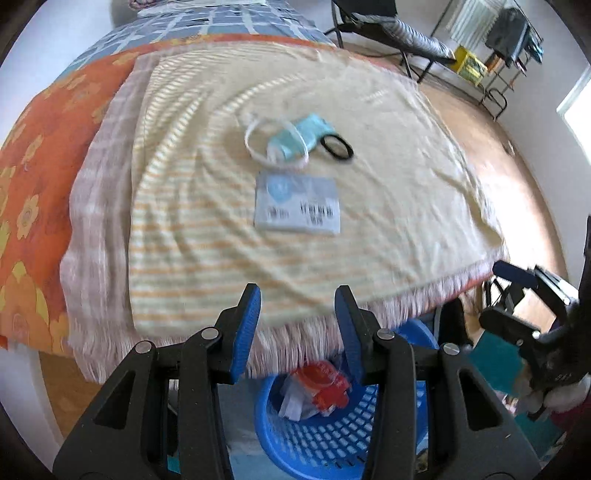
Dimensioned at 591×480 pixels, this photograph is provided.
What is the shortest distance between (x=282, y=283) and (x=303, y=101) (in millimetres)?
243

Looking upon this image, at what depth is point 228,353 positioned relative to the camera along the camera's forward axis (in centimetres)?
6.9

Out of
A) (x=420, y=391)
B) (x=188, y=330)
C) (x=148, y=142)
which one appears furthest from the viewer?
(x=420, y=391)

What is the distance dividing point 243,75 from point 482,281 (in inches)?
18.87

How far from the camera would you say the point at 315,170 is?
228mm

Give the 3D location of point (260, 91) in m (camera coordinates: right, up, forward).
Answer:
(-0.048, 0.195, 0.265)

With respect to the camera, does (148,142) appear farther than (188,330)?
Yes

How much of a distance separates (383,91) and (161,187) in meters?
0.42

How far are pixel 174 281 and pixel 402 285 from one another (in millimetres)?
206

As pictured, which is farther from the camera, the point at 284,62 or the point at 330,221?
the point at 284,62

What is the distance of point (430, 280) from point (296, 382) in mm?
307

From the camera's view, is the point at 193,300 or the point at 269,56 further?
the point at 269,56

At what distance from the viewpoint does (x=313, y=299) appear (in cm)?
17.8

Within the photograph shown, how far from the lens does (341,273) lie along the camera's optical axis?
194mm

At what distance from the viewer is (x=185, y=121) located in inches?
8.49

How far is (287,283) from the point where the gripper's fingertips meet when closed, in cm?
4.8

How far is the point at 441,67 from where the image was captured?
4.973 feet

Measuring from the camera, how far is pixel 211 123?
0.729ft

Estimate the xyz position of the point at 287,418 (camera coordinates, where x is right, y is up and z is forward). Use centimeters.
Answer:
(-1.6, -33.9, 31.6)

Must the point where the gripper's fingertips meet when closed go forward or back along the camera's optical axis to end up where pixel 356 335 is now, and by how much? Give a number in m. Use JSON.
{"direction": "back", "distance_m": 0.052}

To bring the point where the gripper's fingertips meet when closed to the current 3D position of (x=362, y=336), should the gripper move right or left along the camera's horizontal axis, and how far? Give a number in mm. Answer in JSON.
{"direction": "right", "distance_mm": 25}

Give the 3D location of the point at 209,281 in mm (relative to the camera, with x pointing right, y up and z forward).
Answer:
(-67, -37, 164)

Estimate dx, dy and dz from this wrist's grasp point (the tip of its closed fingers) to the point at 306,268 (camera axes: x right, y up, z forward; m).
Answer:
(0.008, 0.006, 0.057)

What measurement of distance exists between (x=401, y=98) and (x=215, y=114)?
373 millimetres

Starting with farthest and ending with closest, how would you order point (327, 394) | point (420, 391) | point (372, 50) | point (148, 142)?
point (372, 50)
point (327, 394)
point (420, 391)
point (148, 142)

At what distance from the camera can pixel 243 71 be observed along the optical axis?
279mm

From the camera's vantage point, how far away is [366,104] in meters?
0.32
